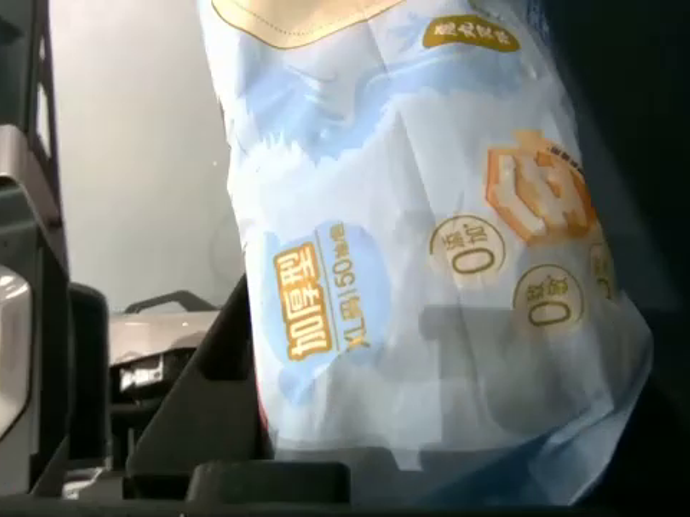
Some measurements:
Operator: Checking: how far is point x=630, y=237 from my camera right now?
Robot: Approx. 171 mm
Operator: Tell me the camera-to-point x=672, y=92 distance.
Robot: Approx. 183 mm
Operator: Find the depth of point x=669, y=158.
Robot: Approx. 176 mm
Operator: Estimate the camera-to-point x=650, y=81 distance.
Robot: Approx. 188 mm
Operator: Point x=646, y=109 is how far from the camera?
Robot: Approx. 184 mm
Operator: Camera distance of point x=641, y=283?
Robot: Approx. 165 mm
